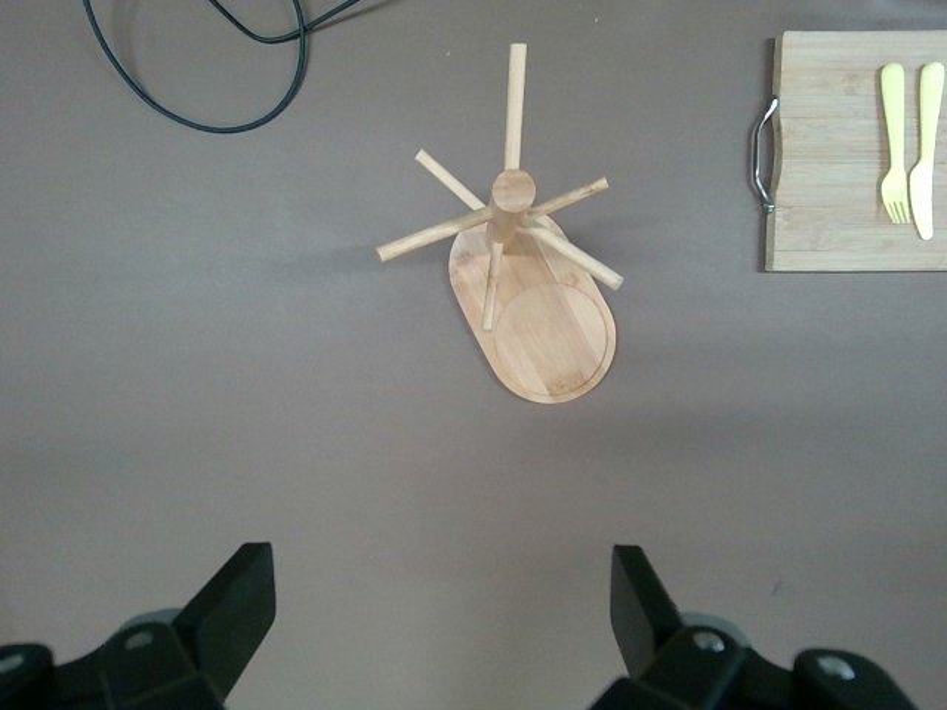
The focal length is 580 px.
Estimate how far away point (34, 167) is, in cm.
59.2
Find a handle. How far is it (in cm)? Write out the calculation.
Position in the image: (892, 74)
Opposite edges: (892, 64), (892, 164)
Apparent size = 164 - 64 = 100 px
Physical size ≈ 9.8 cm
Depth = focal length * physical size / apparent size = 580 * 9.8 / 100 = 56.8 cm
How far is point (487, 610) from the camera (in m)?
0.65
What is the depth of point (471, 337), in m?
0.62
